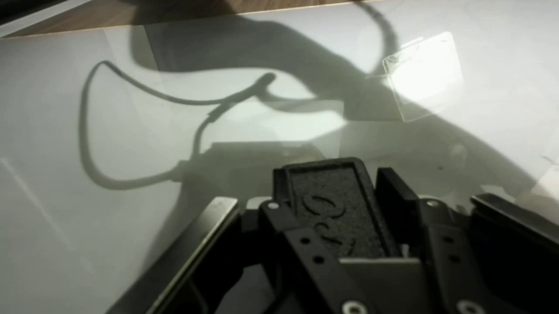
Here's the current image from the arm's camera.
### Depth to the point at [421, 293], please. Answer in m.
0.084

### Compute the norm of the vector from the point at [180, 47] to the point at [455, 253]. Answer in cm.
55.5

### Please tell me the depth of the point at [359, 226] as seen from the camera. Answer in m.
0.148

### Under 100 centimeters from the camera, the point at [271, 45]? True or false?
True

